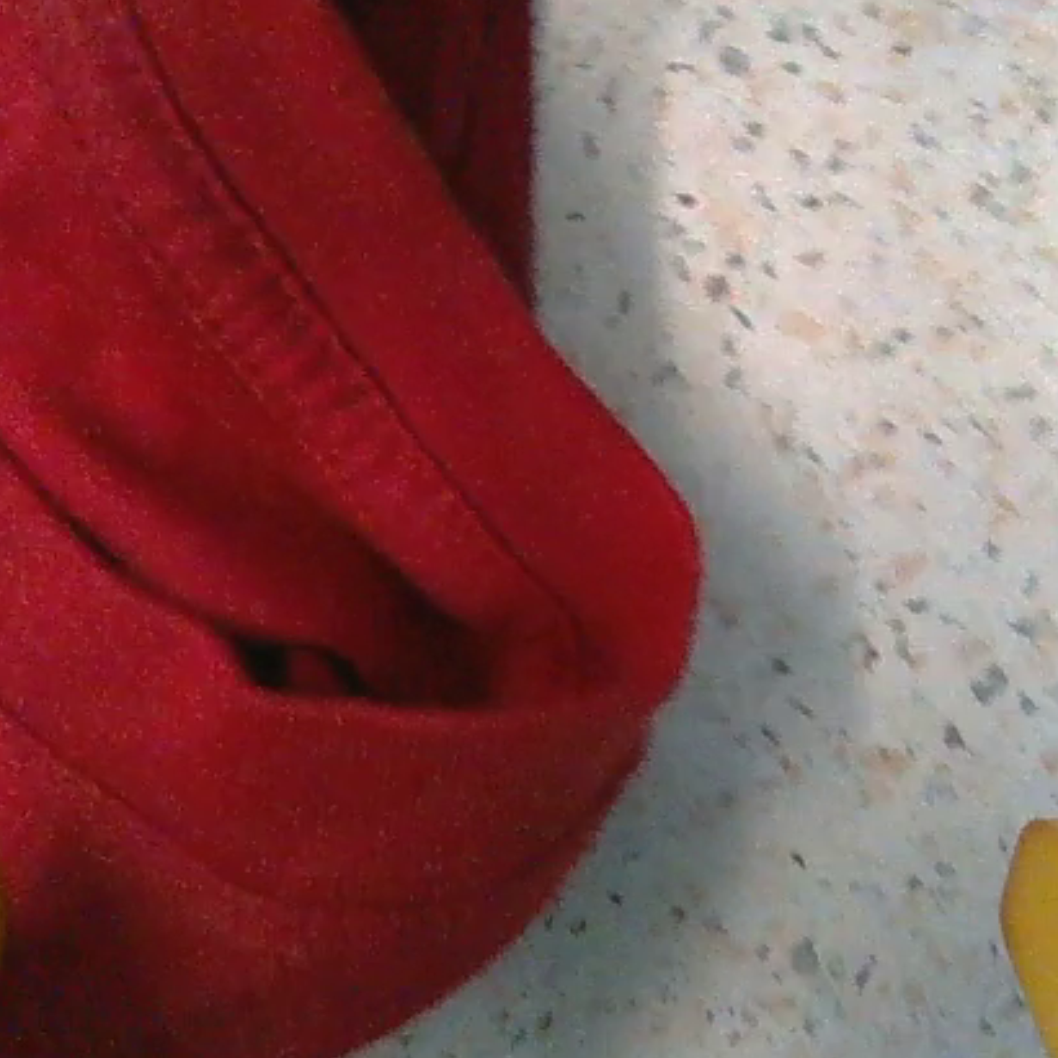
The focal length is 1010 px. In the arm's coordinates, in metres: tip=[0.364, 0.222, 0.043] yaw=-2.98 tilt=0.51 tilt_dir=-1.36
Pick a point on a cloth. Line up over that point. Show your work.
Cloth: at (148, 509)
Spot straight below the gripper: (502, 863)
Offset right in the image ≈ -0.036 m
Offset up in the image ≈ 0.035 m
Image right, in the arm's axes = (cos(yaw), sin(yaw)) = (cos(-2.98), sin(-2.98)) = (-0.987, -0.161)
Image up, in the arm's axes = (-sin(yaw), cos(yaw)) = (0.161, -0.987)
Move = offset right × image right + offset up × image up = -0.036 × (-0.987, -0.161) + 0.035 × (0.161, -0.987) = (0.041, -0.029) m
New position = tip + move = (0.364, 0.222) + (0.041, -0.029) = (0.405, 0.193) m
Distance to move = √(0.041² + (-0.029)²) = 0.050 m
Lined up before moving (within 0.02 m)? 0.050 ≥ 0.02, so no
